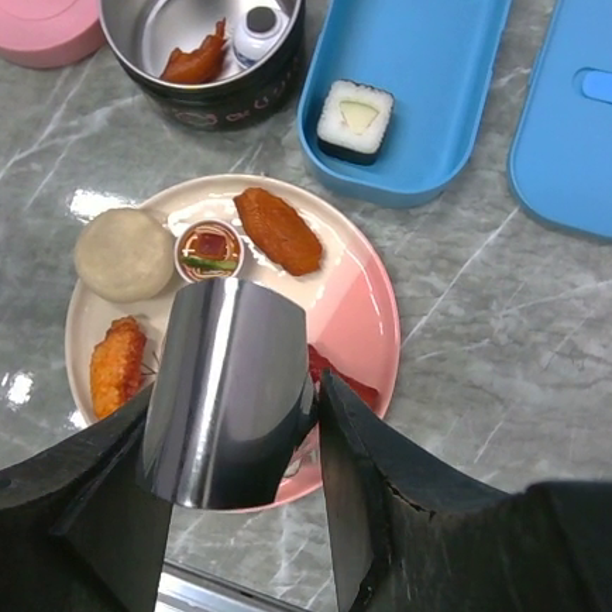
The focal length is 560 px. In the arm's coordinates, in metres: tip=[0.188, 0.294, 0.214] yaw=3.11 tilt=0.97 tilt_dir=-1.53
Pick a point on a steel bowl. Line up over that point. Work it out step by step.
Steel bowl: at (148, 19)
Spot straight below the gripper: (250, 387)
Gap right in the picture ≈ -0.098 m
Gap up in the picture ≈ 0.234 m
Picture right, in the arm's axes = (cos(yaw), sin(yaw)) = (cos(3.11), sin(3.11)) = (-1.000, 0.032)
Picture up, in the arm's axes = (-sin(yaw), cos(yaw)) = (-0.032, -1.000)
Move = gap right * picture right + gap up * picture up = -0.098 * (-1.000, 0.032) + 0.234 * (-0.032, -1.000) = (0.091, -0.237) m
New position = tip + move = (0.188, 0.294) + (0.091, -0.237) = (0.279, 0.057) m
Length of the move = sqrt(0.091^2 + (-0.237)^2) = 0.254 m
Already lined up (within 0.02 m)? 0.254 >= 0.02, so no
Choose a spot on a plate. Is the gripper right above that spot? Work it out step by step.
Plate: at (349, 301)
Spot straight below the gripper: (250, 387)
Gap right in the picture ≈ 0.030 m
Gap up in the picture ≈ 0.047 m
Picture right, in the arm's axes = (cos(yaw), sin(yaw)) = (cos(3.11), sin(3.11)) = (-1.000, 0.032)
Picture up, in the arm's axes = (-sin(yaw), cos(yaw)) = (-0.032, -1.000)
Move = gap right * picture right + gap up * picture up = 0.030 * (-1.000, 0.032) + 0.047 * (-0.032, -1.000) = (-0.032, -0.046) m
New position = tip + move = (0.188, 0.294) + (-0.032, -0.046) = (0.156, 0.248) m
Length of the move = sqrt((-0.032)^2 + (-0.046)^2) = 0.056 m
Lined up (within 0.02 m)? 0.056 >= 0.02, so no
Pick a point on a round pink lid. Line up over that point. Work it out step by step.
Round pink lid: at (35, 24)
Spot straight below the gripper: (250, 387)
Gap right in the picture ≈ -0.177 m
Gap up in the picture ≈ 0.236 m
Picture right, in the arm's axes = (cos(yaw), sin(yaw)) = (cos(3.11), sin(3.11)) = (-1.000, 0.032)
Picture up, in the arm's axes = (-sin(yaw), cos(yaw)) = (-0.032, -1.000)
Move = gap right * picture right + gap up * picture up = -0.177 * (-1.000, 0.032) + 0.236 * (-0.032, -1.000) = (0.169, -0.242) m
New position = tip + move = (0.188, 0.294) + (0.169, -0.242) = (0.357, 0.052) m
Length of the move = sqrt(0.169^2 + (-0.242)^2) = 0.295 m
Already lined up (within 0.02 m)? 0.295 >= 0.02, so no
